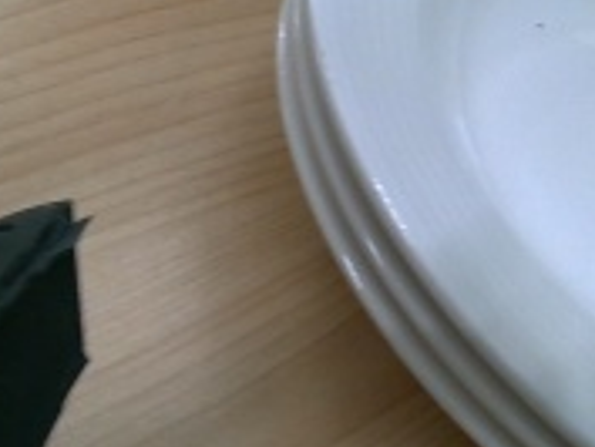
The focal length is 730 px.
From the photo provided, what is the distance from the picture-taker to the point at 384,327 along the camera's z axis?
129 mm

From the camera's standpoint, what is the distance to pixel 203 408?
148mm

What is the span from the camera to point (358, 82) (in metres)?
0.136

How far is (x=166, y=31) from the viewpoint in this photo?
0.652 ft

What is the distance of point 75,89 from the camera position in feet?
0.589

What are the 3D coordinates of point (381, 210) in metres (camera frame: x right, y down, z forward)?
(0.014, -0.002, 0.125)

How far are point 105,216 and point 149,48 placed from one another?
54mm

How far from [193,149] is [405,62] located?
0.194 feet

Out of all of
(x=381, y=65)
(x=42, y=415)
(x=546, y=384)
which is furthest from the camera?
(x=381, y=65)

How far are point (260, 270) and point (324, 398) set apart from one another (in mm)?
32

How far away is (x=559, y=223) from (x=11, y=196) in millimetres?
127

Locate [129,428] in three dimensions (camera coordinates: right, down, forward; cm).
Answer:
(-3.3, 4.0, 14.2)

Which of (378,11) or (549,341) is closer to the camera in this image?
(549,341)

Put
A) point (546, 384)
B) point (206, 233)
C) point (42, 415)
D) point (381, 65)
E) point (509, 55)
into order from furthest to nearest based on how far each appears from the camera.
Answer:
point (509, 55) > point (206, 233) > point (381, 65) > point (546, 384) > point (42, 415)

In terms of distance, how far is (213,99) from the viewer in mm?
191

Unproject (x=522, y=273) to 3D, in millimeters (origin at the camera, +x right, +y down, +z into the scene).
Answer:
(40, 9, 131)

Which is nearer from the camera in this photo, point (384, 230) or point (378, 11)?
point (384, 230)

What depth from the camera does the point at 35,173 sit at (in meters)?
0.164

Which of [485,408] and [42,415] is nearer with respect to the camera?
[42,415]

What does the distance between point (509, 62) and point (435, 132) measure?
67mm

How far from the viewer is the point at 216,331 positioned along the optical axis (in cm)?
15.8

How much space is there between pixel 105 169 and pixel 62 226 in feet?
0.265

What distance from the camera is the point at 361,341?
0.167m
